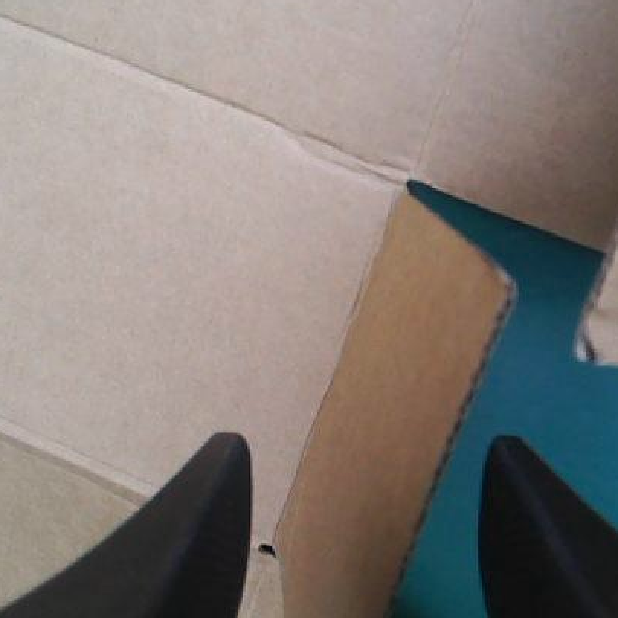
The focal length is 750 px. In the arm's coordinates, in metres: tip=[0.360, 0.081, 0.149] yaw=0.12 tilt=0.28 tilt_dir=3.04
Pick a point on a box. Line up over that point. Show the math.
Box: pixel (147, 223)
Where the gripper would land: (435, 349)
Offset right in the image ≈ -0.074 m
Offset up in the image ≈ 0.026 m
Image right, in the arm's axes = (cos(yaw), sin(yaw)) = (cos(0.12), sin(0.12)) = (0.993, 0.120)
Image up, in the arm's axes = (-sin(yaw), cos(yaw)) = (-0.120, 0.993)
Move = offset right × image right + offset up × image up = -0.074 × (0.993, 0.120) + 0.026 × (-0.120, 0.993) = (-0.077, 0.017) m
New position = tip + move = (0.360, 0.081) + (-0.077, 0.017) = (0.283, 0.098) m
Length of the move = √((-0.077)² + 0.017²) = 0.079 m
Lined up to begin with (within 0.02 m)? 0.079 ≥ 0.02, so no
